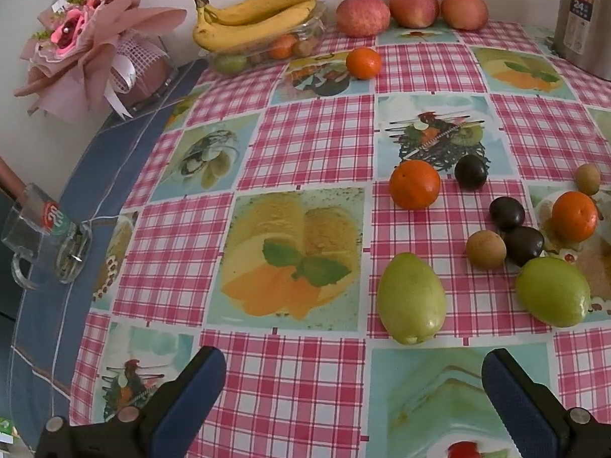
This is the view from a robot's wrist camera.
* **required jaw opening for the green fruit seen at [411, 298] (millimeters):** 38
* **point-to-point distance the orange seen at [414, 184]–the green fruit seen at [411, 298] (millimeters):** 82
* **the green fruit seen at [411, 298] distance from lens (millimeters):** 161
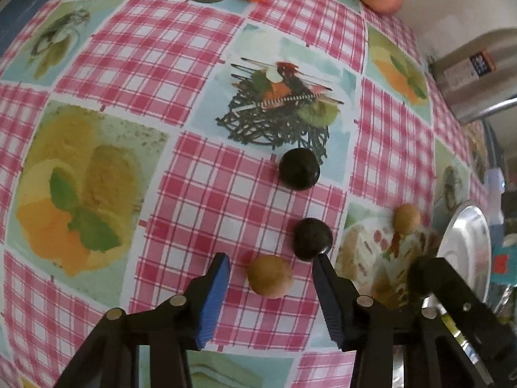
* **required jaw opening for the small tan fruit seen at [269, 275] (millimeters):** 24
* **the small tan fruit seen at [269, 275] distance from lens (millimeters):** 115
